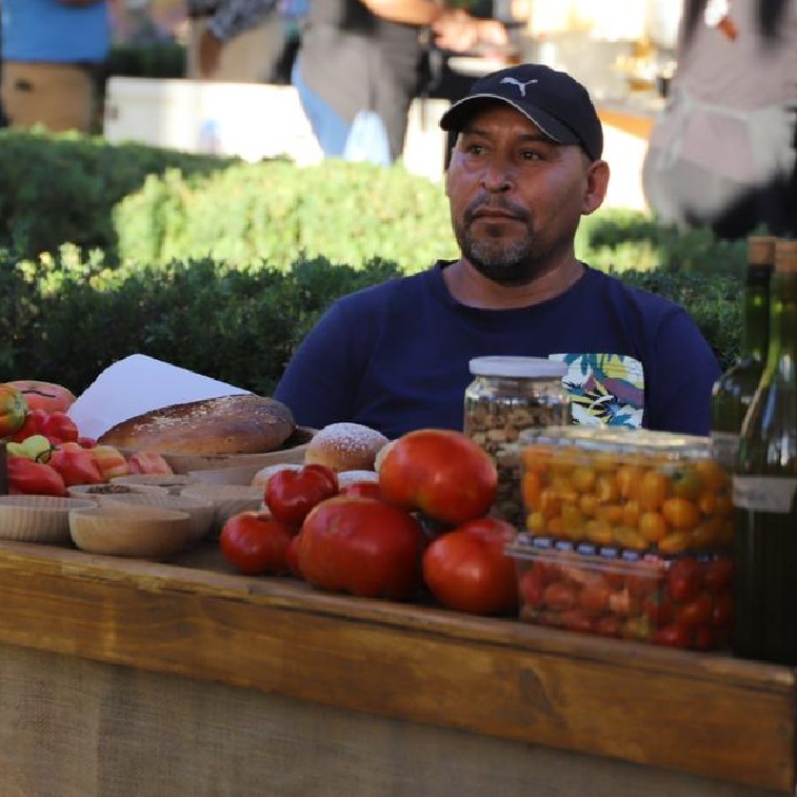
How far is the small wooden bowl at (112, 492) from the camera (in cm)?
530.2
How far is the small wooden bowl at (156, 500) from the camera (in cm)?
509.4
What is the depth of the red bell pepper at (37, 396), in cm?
639.0
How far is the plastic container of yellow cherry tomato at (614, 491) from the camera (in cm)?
406.9
